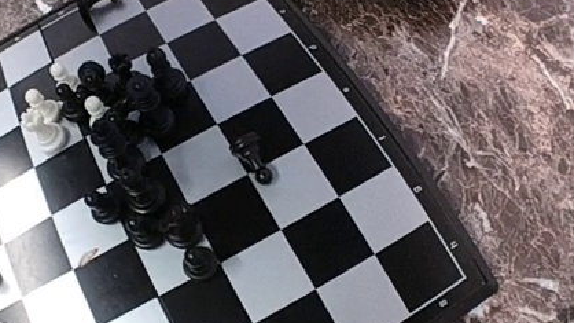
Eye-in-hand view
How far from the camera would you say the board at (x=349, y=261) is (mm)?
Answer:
Somewhere near 206 mm.
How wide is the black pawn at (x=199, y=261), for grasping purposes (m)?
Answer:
roughly 0.015 m
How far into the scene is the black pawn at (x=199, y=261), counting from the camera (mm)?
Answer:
About 207 mm from the camera.
